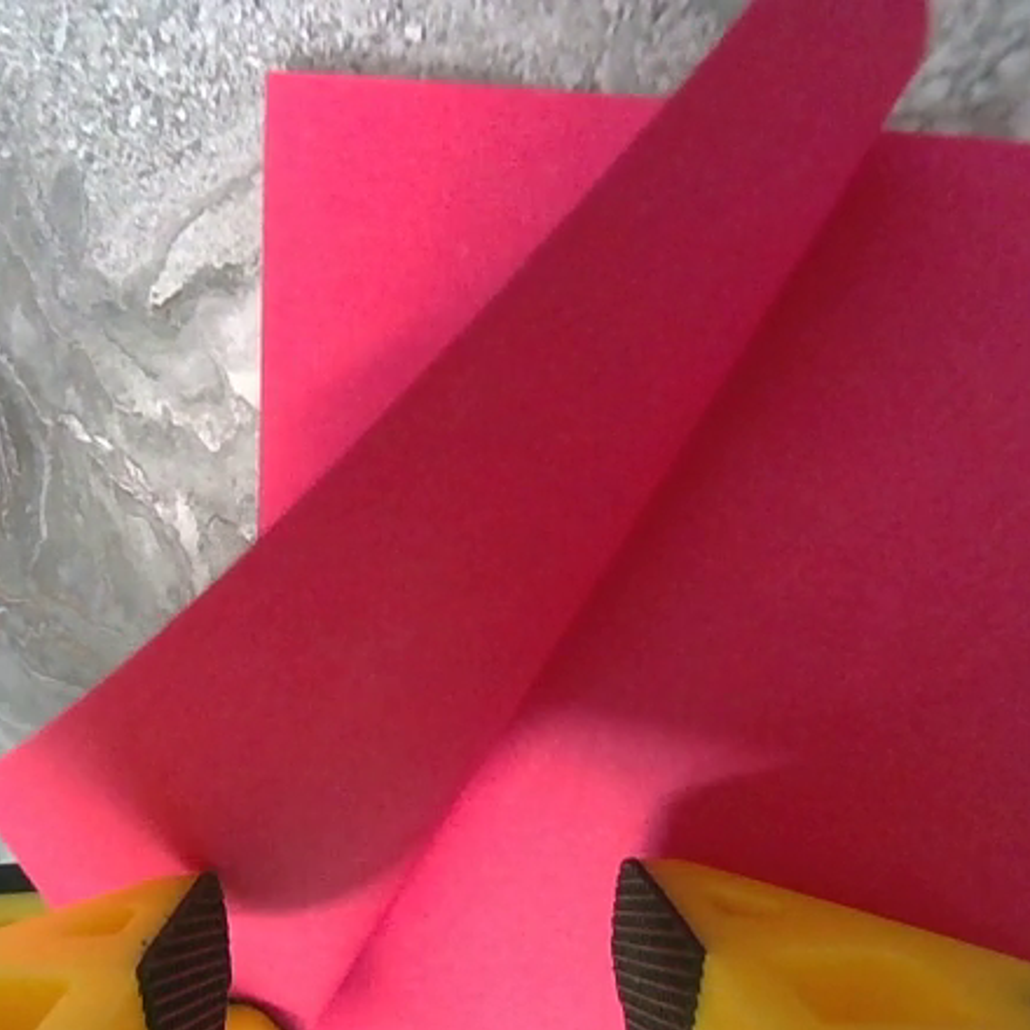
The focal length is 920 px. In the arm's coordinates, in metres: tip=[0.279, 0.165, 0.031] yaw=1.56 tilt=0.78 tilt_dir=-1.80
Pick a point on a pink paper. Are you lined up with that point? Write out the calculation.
Pink paper: at (298, 731)
Going straight down, the gripper lands at: (495, 855)
Offset right in the image ≈ -0.005 m
Offset up in the image ≈ 0.022 m
Image right, in the arm's axes = (cos(yaw), sin(yaw)) = (cos(1.56), sin(1.56)) = (0.011, 1.000)
Image up, in the arm's axes = (-sin(yaw), cos(yaw)) = (-1.000, 0.011)
Move = offset right * image right + offset up * image up = -0.005 * (0.011, 1.000) + 0.022 * (-1.000, 0.011) = (-0.022, -0.005) m
Goal = tip + move = (0.279, 0.165) + (-0.022, -0.005) = (0.257, 0.160) m
Length of the move = sqrt((-0.022)^2 + (-0.005)^2) = 0.023 m
Lined up (within 0.02 m)? 0.023 >= 0.02, so no
